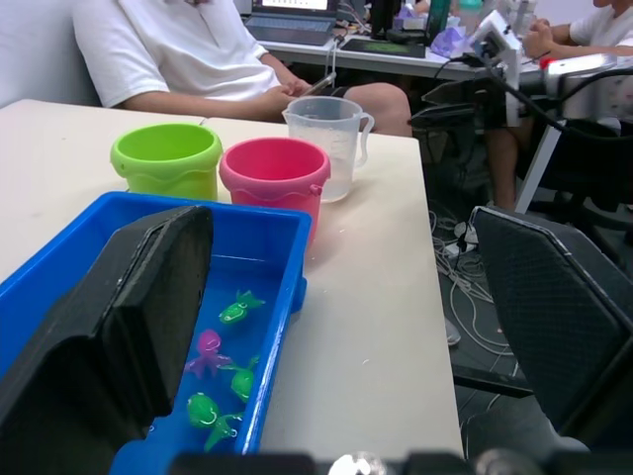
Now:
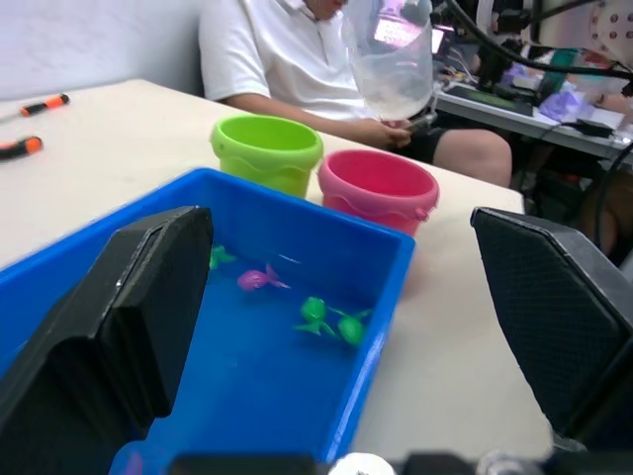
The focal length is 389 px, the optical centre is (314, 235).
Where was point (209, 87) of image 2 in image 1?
[103, 93]
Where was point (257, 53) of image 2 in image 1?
[144, 49]
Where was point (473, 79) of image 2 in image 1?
[366, 29]
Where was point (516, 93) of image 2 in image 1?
[408, 36]
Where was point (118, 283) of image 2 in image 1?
on the gripper
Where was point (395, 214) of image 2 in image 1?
[292, 194]
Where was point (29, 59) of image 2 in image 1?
out of view
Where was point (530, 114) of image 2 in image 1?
[423, 55]
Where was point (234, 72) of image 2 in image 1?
[126, 73]
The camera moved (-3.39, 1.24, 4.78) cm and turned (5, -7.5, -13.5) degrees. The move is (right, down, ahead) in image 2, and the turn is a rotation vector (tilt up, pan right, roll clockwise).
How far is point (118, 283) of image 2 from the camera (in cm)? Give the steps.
In image 1: it moves with the camera, so can't triangulate
Depth: about 6.1 cm
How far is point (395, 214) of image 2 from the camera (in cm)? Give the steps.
In image 1: (292, 194)
Lens distortion: small
Without the rotation = (292, 194) rotated by (-5, 7.5, 13.5) degrees = (349, 230)
Parallax in x = 349 - 395 = -46 px
Pixels from centre = 349 - 314 = 35 px
Depth = (focal length * move right - pixels from centre * move ahead) / parallax = (389 * (-3.39) - 35 * 4.78) / (-46) = (-1318.71 - 167.3) / (-46) = -1486.01 / (-46) = 32.3 cm
